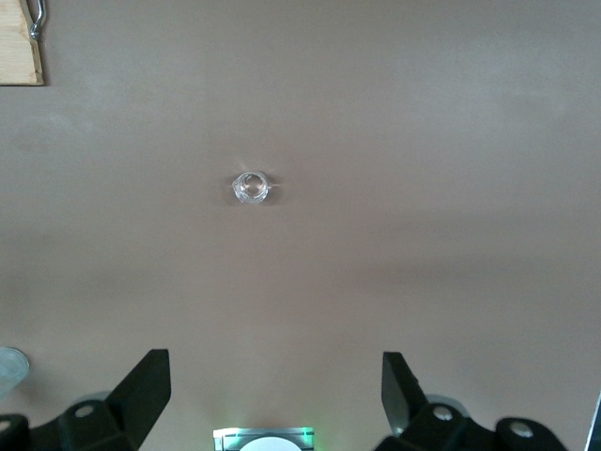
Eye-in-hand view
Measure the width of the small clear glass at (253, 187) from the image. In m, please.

0.057 m

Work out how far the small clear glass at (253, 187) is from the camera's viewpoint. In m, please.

0.592 m

